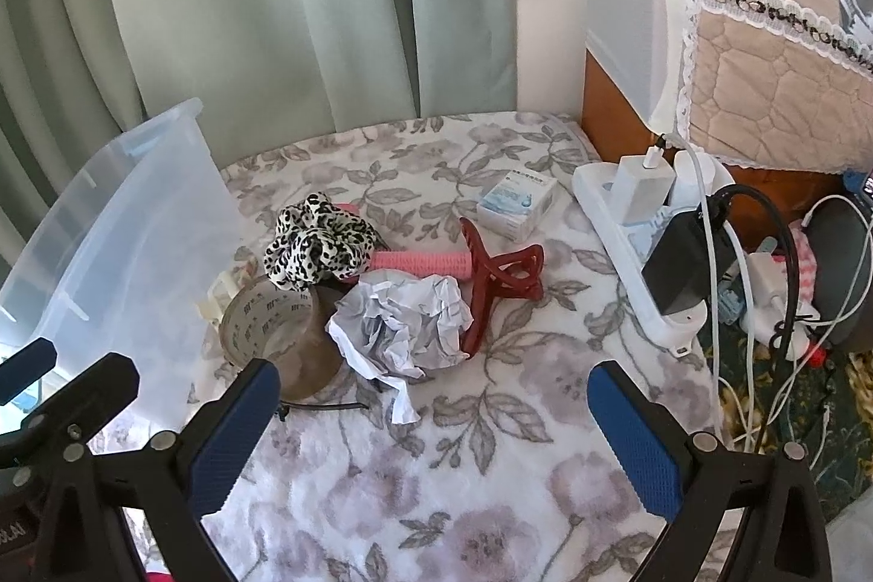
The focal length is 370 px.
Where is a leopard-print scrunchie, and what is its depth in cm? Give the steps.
Position in the image: (318, 247)
Opposite edges: (293, 290), (344, 209)
Size in the image = √((344 − 293)² + (290 − 209)²) = 96 px
Real size ≈ 6.7 cm
Distance = focal length × real size / size in the image = 370 × 6.7 / 96 = 25.8 cm
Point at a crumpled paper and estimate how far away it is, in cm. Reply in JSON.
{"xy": [405, 329], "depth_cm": 20.9}
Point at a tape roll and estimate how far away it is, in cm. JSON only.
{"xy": [278, 335], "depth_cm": 29.3}
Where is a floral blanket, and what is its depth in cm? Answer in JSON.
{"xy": [423, 510], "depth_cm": 18.8}
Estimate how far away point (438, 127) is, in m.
0.457
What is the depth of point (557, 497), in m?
0.178
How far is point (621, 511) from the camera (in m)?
0.161
